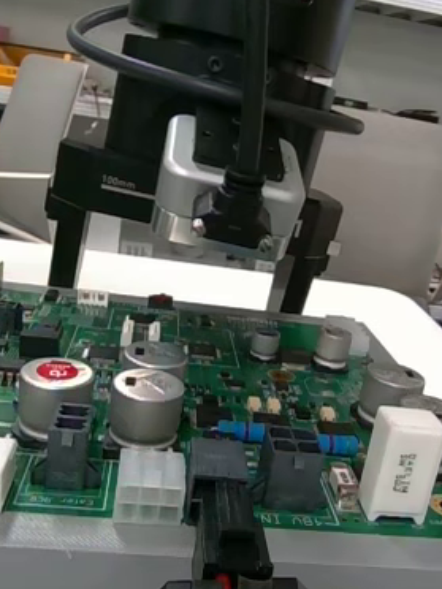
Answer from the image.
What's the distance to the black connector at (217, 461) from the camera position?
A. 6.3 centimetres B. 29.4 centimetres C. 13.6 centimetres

C.

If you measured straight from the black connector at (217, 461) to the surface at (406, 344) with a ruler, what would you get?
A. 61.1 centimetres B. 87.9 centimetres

A.

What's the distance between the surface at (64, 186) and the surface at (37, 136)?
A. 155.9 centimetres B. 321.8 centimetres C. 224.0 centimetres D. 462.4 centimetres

A.

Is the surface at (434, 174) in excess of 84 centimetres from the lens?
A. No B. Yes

B.

